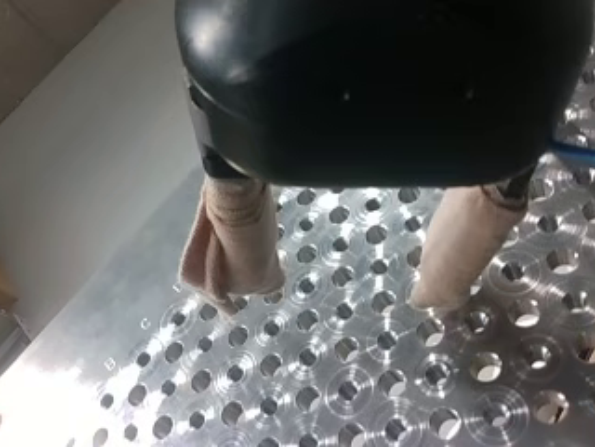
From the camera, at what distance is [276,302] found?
0.690 ft

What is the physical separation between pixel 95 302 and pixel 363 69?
0.213 metres

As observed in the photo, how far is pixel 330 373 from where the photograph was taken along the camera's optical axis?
7.22 inches

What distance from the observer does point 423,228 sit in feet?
0.652

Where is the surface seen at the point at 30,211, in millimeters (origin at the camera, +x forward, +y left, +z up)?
(1692, 778, 34)

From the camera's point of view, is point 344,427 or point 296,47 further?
point 344,427

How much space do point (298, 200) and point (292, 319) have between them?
5.5 centimetres

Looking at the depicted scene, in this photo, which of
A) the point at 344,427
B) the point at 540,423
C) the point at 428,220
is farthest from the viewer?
the point at 428,220

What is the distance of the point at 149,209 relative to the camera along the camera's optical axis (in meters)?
1.446

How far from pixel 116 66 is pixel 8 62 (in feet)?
1.524

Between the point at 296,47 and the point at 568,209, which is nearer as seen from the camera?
the point at 296,47

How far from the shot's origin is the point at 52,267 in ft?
4.884

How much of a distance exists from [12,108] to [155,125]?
874mm

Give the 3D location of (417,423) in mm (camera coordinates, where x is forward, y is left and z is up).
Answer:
(161, -35, -58)

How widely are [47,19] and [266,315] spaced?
7.509 feet

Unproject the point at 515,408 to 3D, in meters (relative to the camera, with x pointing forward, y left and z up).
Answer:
(0.151, -0.060, -0.051)

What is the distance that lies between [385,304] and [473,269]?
0.170 ft

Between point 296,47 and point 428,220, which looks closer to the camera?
point 296,47

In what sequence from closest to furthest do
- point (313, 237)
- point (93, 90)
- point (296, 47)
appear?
point (296, 47) < point (313, 237) < point (93, 90)

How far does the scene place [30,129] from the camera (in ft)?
6.580

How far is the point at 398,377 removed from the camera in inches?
6.76

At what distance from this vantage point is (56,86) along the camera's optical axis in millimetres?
2108

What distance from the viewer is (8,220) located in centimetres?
172.2
